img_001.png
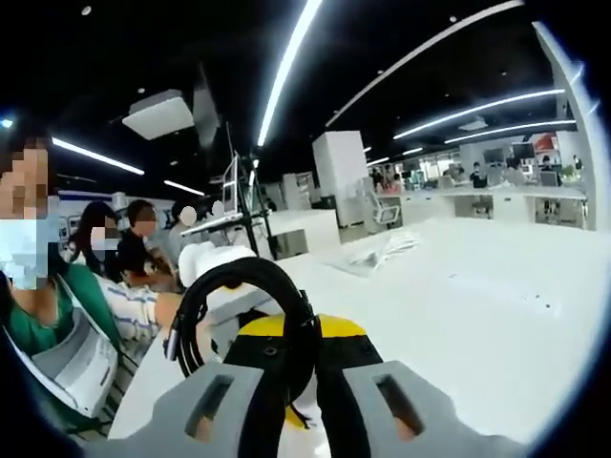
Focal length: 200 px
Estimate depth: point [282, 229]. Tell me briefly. Approximately 2.17 m.
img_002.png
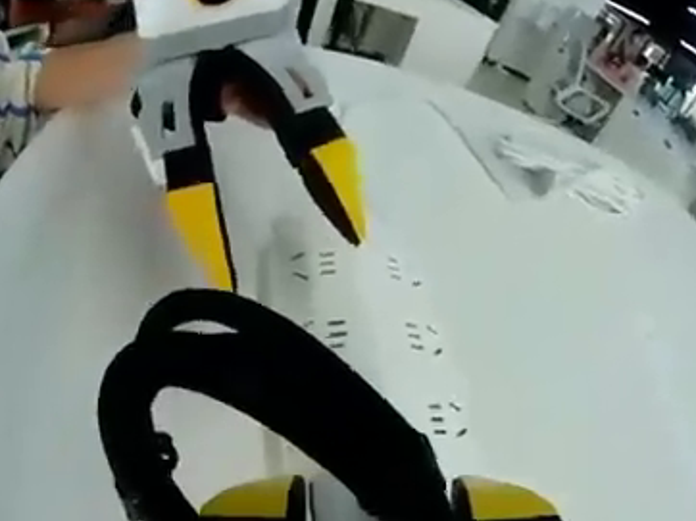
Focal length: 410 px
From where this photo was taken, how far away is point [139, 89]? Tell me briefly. Its depth is about 0.19 m.
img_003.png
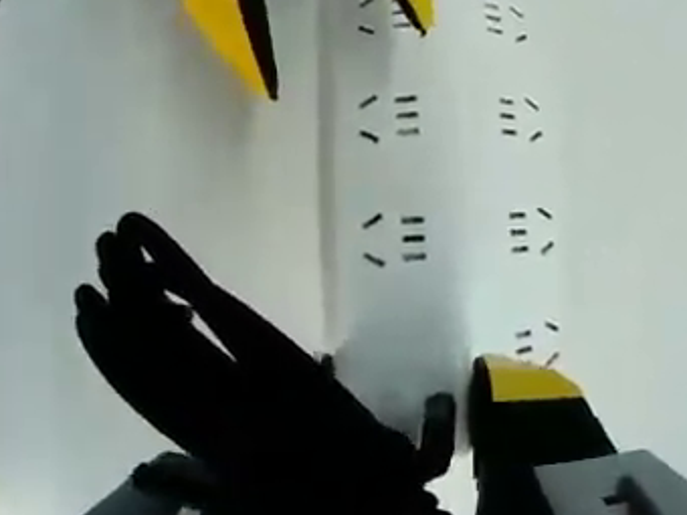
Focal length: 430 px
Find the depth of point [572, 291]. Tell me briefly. 0.19 m.
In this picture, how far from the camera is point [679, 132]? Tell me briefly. 0.19 m, roughly.
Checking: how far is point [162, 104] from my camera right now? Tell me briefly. 0.19 m from the camera.
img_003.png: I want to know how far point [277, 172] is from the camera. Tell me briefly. Looks like 0.19 m.
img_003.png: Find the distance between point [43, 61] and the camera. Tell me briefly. 0.19 m, roughly.
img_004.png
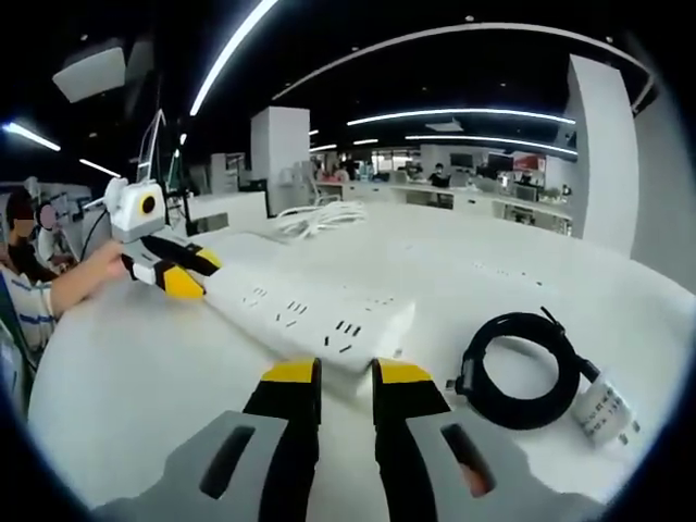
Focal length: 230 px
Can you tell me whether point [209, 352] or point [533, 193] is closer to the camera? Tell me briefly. Point [209, 352] is nearer.
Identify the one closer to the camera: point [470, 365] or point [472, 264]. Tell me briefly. Should be point [470, 365].
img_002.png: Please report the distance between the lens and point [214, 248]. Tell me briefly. 0.17 m from the camera.
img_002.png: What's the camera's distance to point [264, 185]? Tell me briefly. I'd estimate 0.31 m.
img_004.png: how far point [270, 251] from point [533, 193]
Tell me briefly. That's roughly 3.52 m.
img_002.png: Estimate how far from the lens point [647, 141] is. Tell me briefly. Depth: 2.04 m.
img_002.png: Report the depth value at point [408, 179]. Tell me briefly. 0.37 m, roughly.
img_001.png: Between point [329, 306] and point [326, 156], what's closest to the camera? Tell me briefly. The closer one is point [329, 306].
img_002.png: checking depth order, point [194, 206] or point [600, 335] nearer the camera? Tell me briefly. It looks like point [194, 206] is nearer.
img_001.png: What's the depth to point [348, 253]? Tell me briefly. 0.62 m.
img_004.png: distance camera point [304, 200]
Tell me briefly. 3.61 m or so.
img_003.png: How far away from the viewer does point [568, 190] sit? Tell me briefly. Close to 0.19 m.
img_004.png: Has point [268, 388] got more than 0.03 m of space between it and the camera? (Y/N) Y
